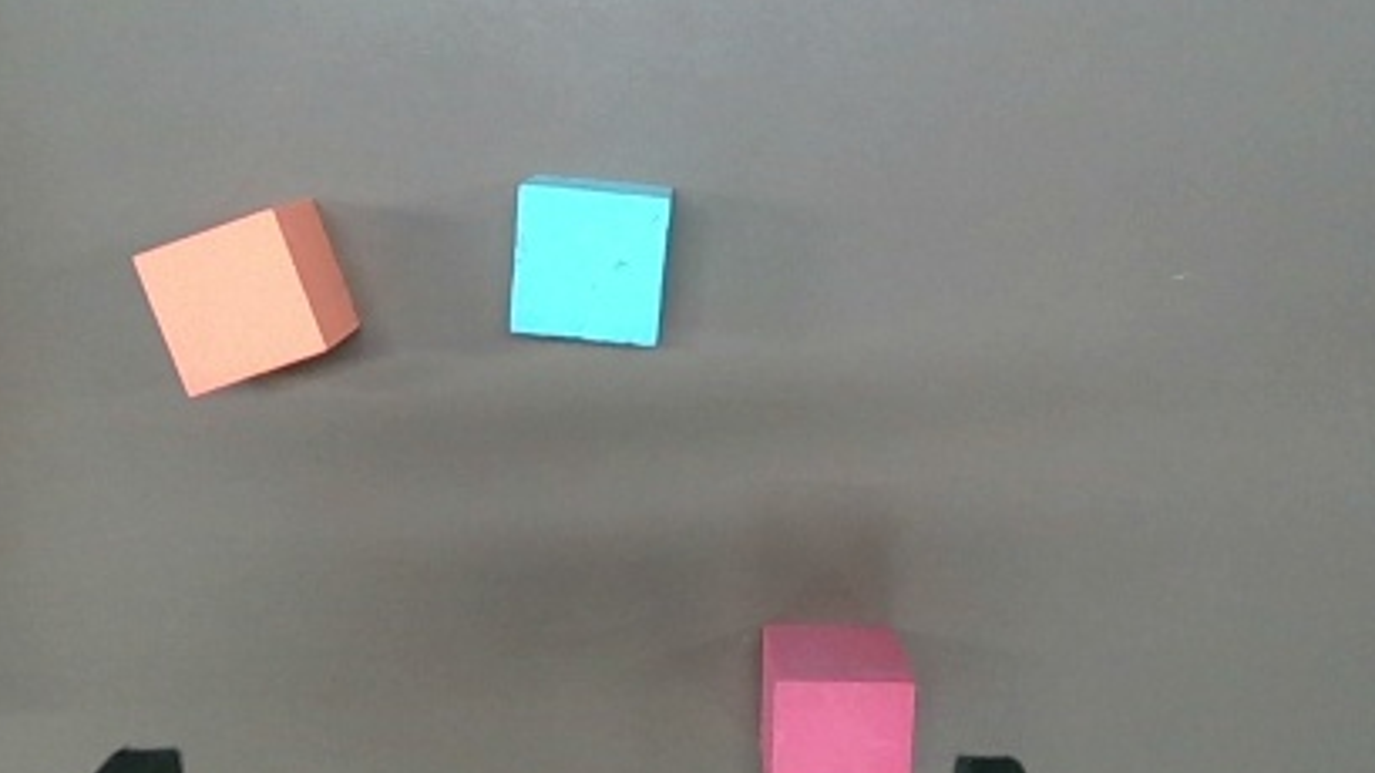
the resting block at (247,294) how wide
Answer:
7.4 centimeters
